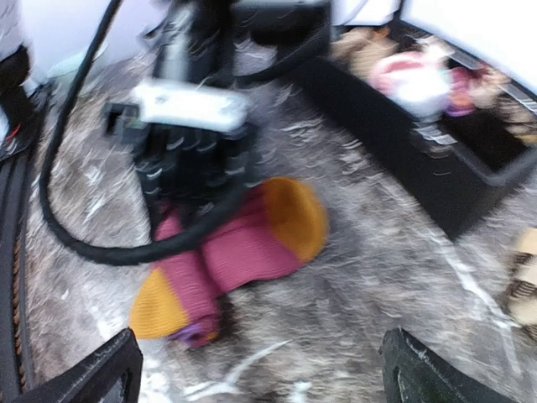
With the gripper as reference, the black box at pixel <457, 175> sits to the right.
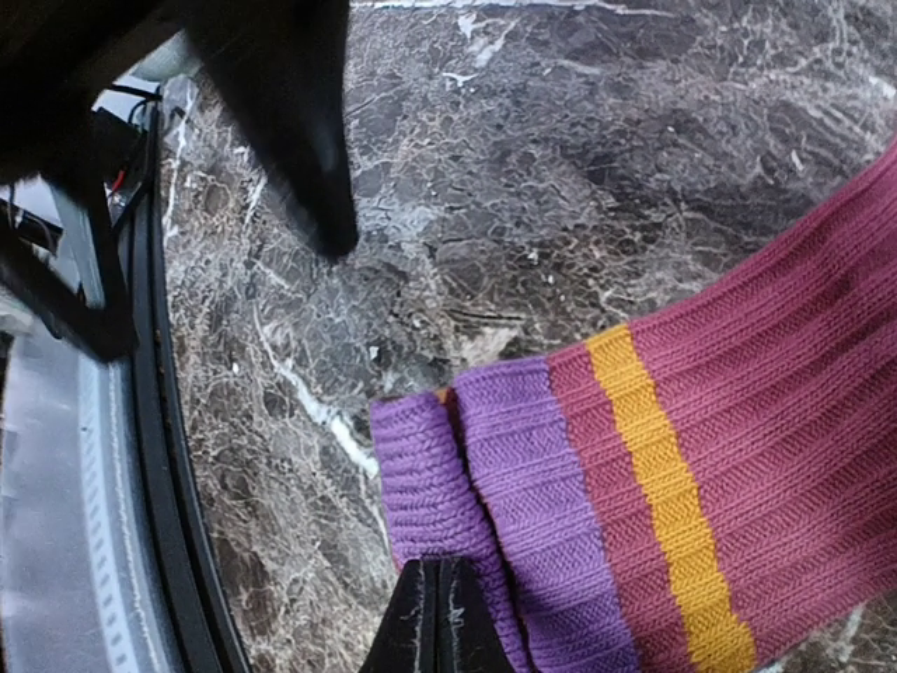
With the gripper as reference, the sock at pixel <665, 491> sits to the right.
